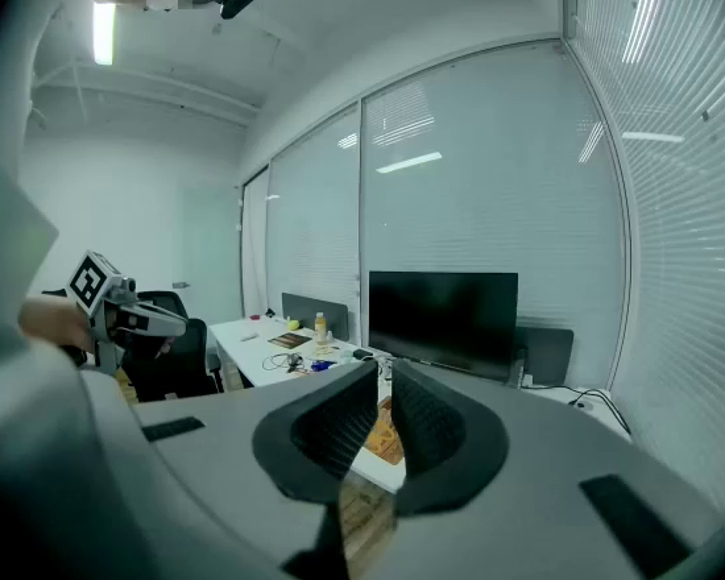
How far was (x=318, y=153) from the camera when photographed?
1.341 meters

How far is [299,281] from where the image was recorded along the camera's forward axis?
1563mm

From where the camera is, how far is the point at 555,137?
0.431m

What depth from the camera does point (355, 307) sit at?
1.196 m

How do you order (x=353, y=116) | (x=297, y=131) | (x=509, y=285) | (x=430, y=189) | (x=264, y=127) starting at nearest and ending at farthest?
1. (x=509, y=285)
2. (x=430, y=189)
3. (x=353, y=116)
4. (x=297, y=131)
5. (x=264, y=127)

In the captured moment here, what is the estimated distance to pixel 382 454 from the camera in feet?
1.504

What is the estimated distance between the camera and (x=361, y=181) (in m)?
1.089

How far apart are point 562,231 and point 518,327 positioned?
16.00 inches

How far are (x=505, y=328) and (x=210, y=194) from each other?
339.1 centimetres

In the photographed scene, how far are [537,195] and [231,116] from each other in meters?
3.836

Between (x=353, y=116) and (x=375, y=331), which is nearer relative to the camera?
(x=375, y=331)

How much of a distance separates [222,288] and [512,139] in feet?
10.560

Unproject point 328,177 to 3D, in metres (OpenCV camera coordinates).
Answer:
(-0.253, -0.785, 1.269)

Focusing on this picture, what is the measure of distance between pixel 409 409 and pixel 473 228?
32.85 inches

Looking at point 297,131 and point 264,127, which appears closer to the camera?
point 297,131

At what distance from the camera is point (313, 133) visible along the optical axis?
1380mm

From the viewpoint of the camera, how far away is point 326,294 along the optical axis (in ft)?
4.461

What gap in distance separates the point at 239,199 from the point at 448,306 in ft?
10.184

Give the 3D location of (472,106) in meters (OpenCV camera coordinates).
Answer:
(0.499, -0.864, 0.617)

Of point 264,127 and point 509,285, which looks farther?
point 264,127

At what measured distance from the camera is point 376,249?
1.065 metres

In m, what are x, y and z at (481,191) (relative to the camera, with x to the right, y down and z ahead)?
(0.494, -0.408, 0.678)

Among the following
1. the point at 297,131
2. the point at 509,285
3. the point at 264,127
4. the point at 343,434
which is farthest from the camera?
the point at 264,127
